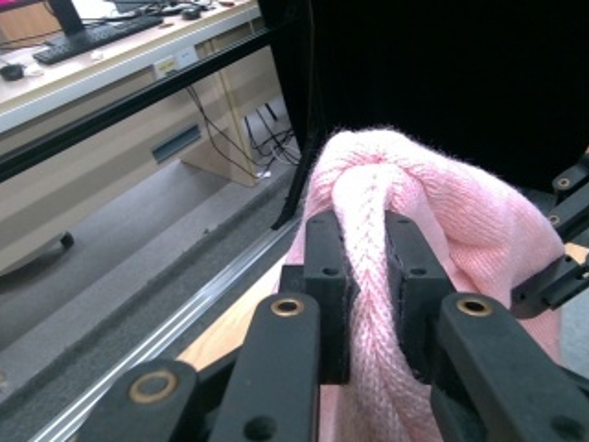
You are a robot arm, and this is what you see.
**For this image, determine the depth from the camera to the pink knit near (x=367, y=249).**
0.09 metres

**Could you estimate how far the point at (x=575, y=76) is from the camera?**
1.09 metres

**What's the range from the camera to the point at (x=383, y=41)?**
1.45 metres

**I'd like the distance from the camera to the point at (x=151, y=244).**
1.68 metres

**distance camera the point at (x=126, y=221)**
1.84 metres

